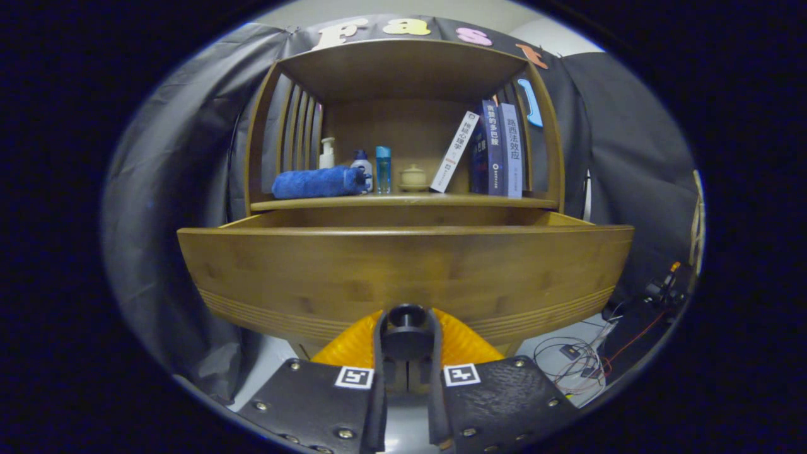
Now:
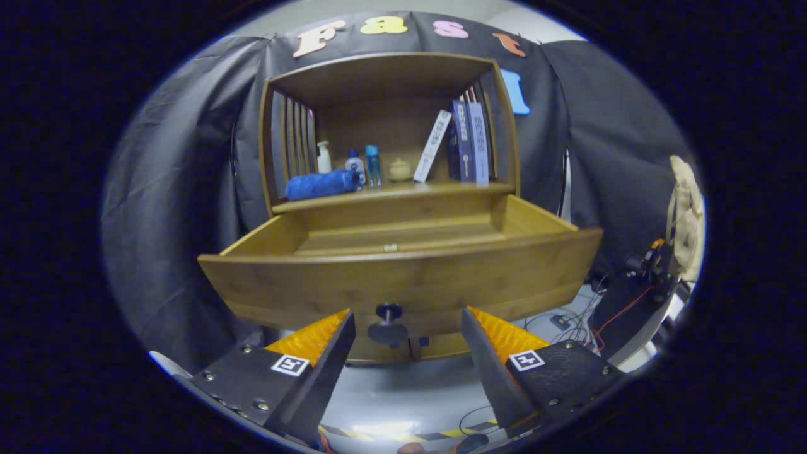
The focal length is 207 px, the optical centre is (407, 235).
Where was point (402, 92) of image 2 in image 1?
[423, 92]
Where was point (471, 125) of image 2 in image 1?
[504, 128]
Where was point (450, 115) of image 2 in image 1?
[478, 117]
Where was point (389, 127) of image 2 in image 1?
[405, 130]
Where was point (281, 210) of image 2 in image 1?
[262, 208]
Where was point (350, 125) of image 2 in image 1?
[361, 124]
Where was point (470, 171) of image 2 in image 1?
[500, 182]
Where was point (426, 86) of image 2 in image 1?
[451, 85]
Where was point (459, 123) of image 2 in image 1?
[489, 125]
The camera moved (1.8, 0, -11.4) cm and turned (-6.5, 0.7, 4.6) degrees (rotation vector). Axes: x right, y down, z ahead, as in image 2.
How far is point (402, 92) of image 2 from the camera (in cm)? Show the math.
Same point in image 1: (423, 92)
Lens distortion: too large to triangulate
Depth ≈ 53.4 cm
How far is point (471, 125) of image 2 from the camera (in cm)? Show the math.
Same point in image 1: (504, 128)
Lens distortion: too large to triangulate
Depth ≈ 43.9 cm
